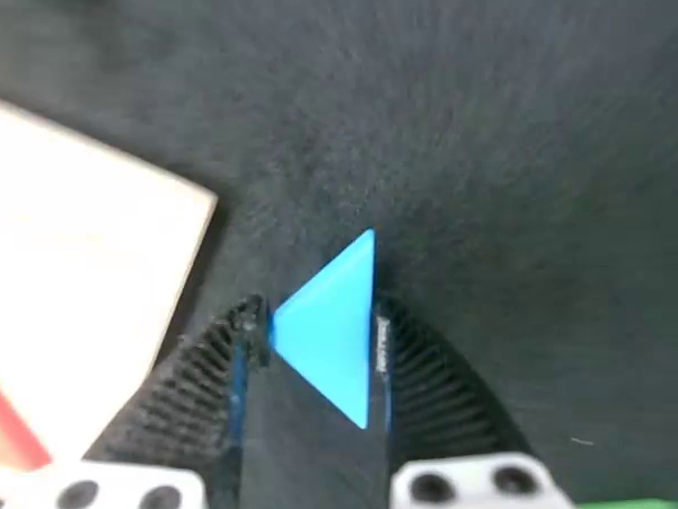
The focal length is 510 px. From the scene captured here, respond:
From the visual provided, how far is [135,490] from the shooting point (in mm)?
74

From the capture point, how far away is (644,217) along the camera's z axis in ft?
0.453

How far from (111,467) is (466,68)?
110mm

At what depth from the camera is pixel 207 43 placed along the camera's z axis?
11.9 cm

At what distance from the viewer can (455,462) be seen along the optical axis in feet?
0.265

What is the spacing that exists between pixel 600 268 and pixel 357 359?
2.86 inches

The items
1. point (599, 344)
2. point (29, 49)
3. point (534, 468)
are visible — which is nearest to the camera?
point (534, 468)

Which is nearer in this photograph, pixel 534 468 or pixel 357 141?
pixel 534 468

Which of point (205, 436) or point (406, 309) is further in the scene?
point (406, 309)

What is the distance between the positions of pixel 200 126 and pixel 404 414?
8.3 cm

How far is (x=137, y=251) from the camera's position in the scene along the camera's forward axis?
0.135 meters

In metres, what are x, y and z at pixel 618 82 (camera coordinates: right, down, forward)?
(0.068, -0.041, 0.124)

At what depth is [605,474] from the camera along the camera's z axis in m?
0.172

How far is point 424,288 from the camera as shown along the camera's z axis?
5.68 inches

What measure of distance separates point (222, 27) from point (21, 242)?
0.076 meters

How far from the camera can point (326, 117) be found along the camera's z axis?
126 millimetres

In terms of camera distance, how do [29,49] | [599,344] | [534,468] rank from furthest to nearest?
[599,344], [29,49], [534,468]

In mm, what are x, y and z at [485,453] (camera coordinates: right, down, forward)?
(23, 32, 83)

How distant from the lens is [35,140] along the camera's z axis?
0.407 feet

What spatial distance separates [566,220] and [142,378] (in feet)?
0.418

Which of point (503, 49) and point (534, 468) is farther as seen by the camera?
point (503, 49)

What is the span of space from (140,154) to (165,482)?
8.2cm

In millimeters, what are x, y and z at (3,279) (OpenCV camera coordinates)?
(-89, 7, 136)
